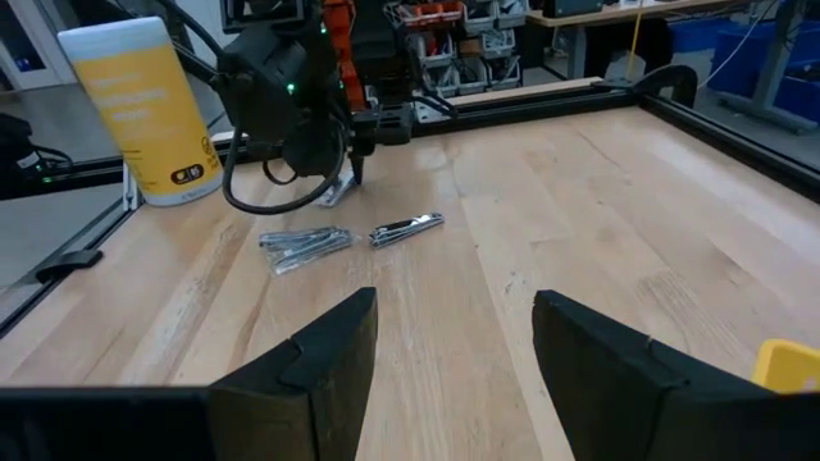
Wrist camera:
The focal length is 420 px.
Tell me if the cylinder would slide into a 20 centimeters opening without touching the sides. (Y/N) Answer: Y
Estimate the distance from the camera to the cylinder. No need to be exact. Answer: 45 centimeters
